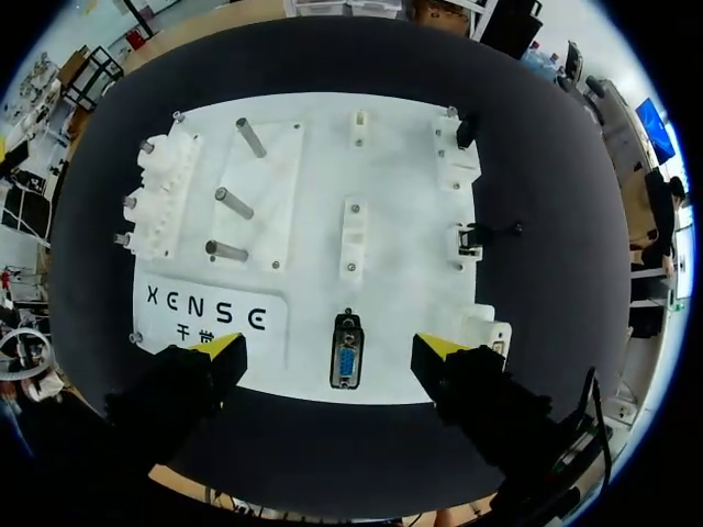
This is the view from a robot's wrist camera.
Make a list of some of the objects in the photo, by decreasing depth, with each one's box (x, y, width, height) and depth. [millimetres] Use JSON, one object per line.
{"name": "white plastic board", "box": [134, 93, 359, 311], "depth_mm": 165}
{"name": "white plastic block", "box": [349, 110, 20, 39], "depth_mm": 159}
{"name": "white plastic block", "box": [339, 197, 29, 86], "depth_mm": 155}
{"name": "white plastic block", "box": [123, 127, 79, 133], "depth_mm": 146}
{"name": "white plastic block", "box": [432, 116, 49, 76], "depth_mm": 143}
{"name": "white plastic block", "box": [446, 224, 37, 48], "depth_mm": 142}
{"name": "metal peg", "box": [235, 117, 32, 41], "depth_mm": 124}
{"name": "metal peg", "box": [214, 187, 40, 33], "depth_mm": 113}
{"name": "metal peg", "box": [205, 240, 43, 22], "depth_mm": 111}

